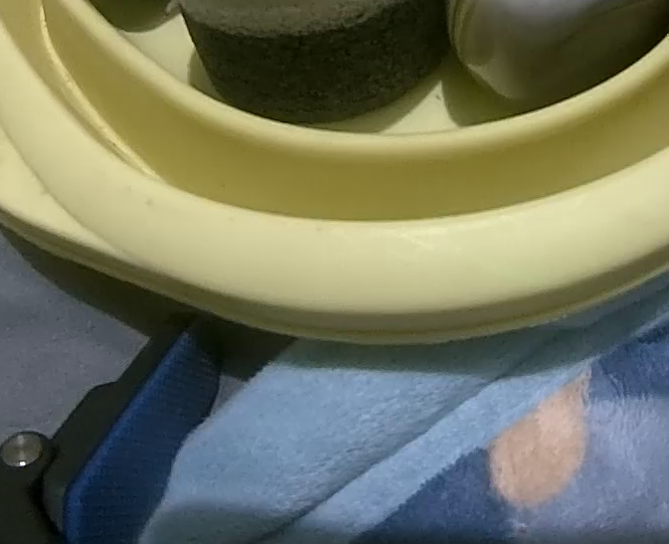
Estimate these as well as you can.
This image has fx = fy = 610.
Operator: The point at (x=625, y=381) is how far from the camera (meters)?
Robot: Roughly 0.099 meters.
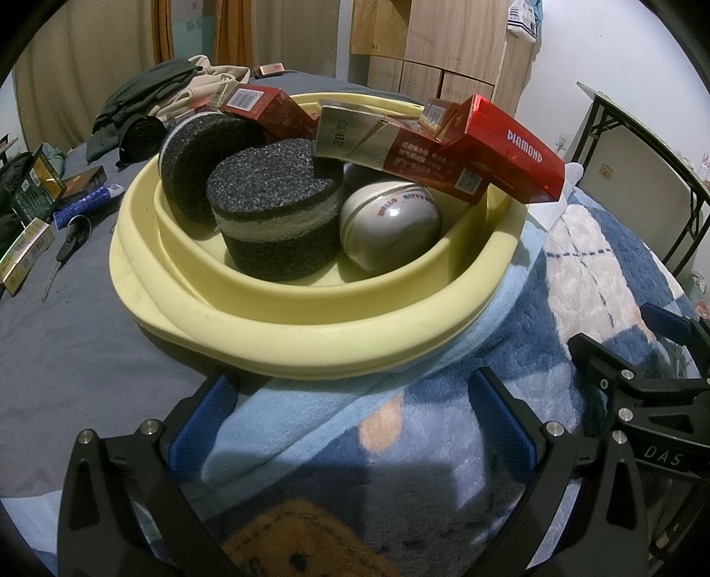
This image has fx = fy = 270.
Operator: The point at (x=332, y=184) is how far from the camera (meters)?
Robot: Roughly 0.100 meters.
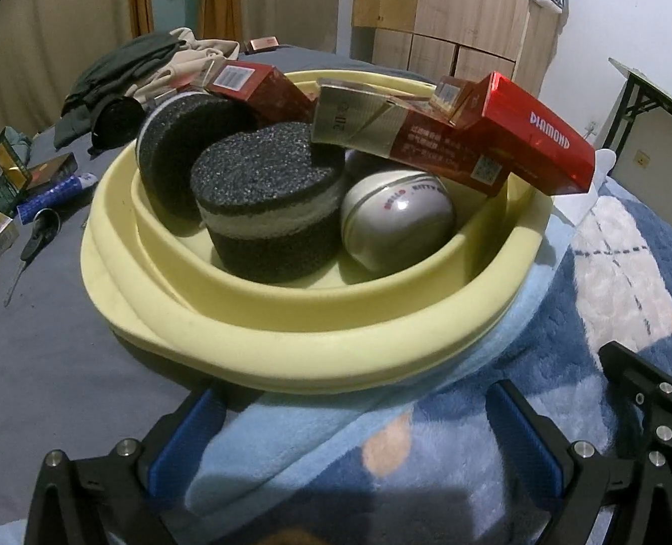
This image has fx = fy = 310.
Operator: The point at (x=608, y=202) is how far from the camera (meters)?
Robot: Roughly 0.174 meters.
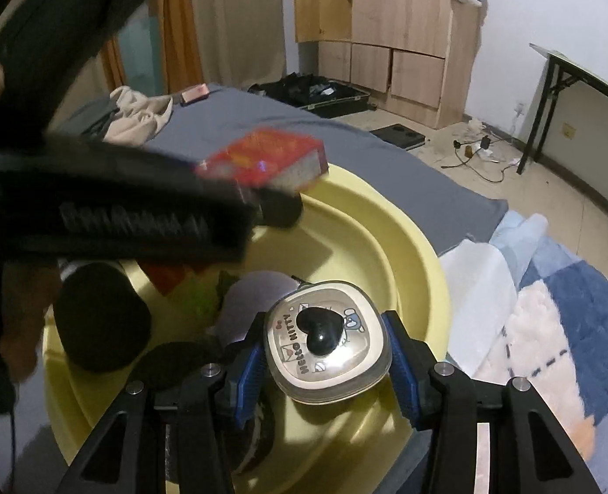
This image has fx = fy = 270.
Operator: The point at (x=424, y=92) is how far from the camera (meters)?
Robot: Roughly 1.410 meters.
